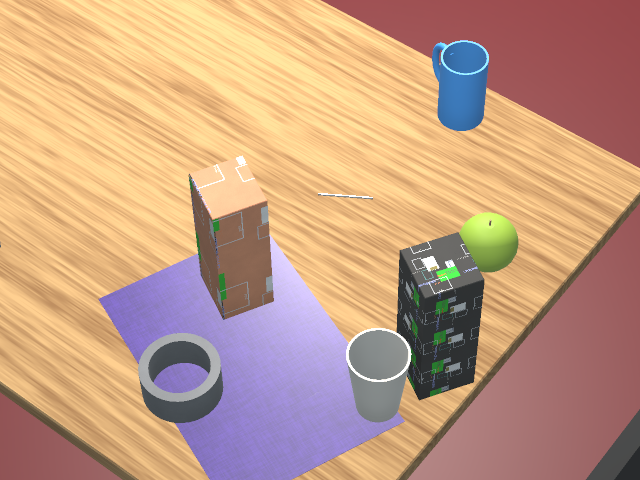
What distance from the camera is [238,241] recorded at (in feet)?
6.44

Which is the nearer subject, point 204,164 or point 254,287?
point 254,287

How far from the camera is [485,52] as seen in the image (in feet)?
7.23

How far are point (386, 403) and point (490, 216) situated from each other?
30.3 centimetres

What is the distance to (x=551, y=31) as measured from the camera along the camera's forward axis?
341.3cm

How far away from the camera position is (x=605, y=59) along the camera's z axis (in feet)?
11.02

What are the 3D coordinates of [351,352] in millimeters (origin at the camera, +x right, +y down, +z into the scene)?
(37, 133, 1925)

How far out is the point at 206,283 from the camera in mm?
2096

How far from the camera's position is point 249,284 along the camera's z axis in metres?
2.04

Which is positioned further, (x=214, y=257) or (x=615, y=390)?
(x=615, y=390)

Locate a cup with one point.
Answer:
[378,363]

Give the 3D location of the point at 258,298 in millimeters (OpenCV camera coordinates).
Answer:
(-78, 74, 2069)

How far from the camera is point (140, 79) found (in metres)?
2.34

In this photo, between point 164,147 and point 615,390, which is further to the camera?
point 615,390

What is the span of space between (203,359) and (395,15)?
1600 millimetres

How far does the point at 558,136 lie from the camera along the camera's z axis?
225.8 cm

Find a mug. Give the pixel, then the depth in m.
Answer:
[461,83], 2.193 m

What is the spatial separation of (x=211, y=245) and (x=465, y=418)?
98.4cm

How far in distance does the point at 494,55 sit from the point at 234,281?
149.4 cm
